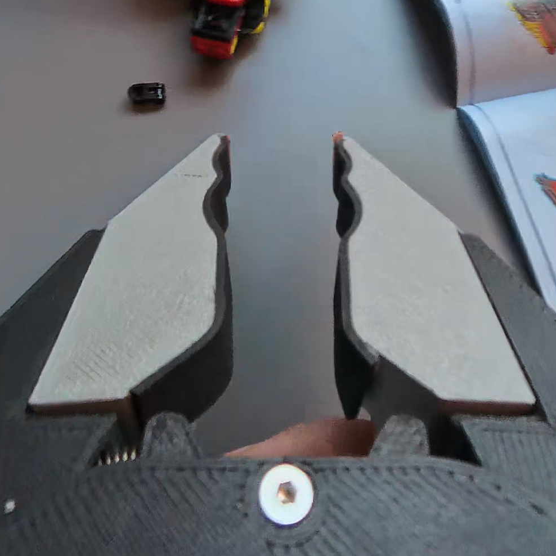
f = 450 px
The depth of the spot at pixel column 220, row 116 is 7 in.
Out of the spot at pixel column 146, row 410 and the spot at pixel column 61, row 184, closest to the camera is the spot at pixel column 146, row 410.
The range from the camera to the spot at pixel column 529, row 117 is 7 in.
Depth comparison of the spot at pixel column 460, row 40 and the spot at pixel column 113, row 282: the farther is the spot at pixel column 460, row 40.
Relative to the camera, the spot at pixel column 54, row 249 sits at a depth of 7 in.
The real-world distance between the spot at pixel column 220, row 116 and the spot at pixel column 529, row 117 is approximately 5 in.
